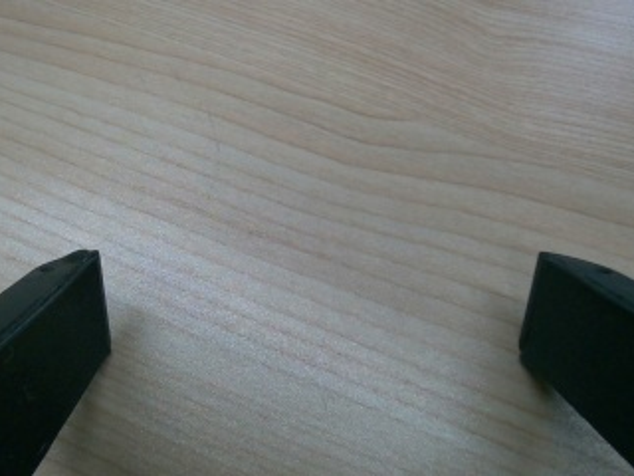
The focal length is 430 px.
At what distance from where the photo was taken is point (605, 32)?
0.148 m

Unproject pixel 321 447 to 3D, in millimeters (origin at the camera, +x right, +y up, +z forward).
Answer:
(1, -42, 86)

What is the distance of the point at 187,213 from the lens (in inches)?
4.21

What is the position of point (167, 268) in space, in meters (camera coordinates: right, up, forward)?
(-0.036, -0.007, 0.100)

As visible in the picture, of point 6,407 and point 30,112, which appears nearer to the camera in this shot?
point 6,407

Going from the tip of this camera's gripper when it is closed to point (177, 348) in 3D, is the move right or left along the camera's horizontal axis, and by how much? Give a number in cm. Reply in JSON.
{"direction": "left", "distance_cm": 2.8}

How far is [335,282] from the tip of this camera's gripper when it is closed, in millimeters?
13

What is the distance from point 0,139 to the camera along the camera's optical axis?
11.3 centimetres

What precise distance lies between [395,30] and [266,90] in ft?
0.160

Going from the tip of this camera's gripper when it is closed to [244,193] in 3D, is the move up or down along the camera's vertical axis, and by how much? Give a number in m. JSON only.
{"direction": "up", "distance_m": 0.018}

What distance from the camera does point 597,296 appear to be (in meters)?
0.071

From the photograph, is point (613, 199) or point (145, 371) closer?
point (145, 371)

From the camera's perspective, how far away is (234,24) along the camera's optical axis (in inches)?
5.47

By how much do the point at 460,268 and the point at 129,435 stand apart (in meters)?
0.082

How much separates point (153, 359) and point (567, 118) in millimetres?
129

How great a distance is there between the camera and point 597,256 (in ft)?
0.362

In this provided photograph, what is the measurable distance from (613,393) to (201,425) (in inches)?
2.82

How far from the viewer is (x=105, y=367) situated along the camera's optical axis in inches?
3.49

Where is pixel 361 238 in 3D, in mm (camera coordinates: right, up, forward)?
(11, 0, 108)

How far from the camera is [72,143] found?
0.374 feet

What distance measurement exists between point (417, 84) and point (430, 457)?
100 millimetres

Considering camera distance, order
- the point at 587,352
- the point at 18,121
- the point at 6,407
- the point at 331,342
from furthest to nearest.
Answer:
the point at 18,121 > the point at 331,342 > the point at 587,352 > the point at 6,407

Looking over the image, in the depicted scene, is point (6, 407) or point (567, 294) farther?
point (567, 294)

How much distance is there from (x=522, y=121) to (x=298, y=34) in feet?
0.238

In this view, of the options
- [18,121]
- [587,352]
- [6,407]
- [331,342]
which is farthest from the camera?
[18,121]

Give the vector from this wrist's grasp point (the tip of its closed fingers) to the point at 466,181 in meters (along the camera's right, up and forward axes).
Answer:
(0.041, 0.021, 0.005)

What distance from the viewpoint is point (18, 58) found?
4.99 inches
